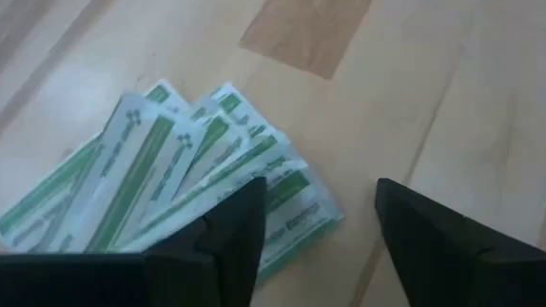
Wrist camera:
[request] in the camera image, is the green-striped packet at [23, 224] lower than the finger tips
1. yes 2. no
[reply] 1
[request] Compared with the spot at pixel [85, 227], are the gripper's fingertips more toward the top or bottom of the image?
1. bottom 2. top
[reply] 2
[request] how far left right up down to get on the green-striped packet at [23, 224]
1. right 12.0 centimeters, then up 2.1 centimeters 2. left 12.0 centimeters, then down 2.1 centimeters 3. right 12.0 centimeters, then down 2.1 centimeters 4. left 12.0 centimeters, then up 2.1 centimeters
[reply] 2
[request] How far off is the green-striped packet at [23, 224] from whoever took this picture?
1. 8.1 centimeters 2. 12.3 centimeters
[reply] 2
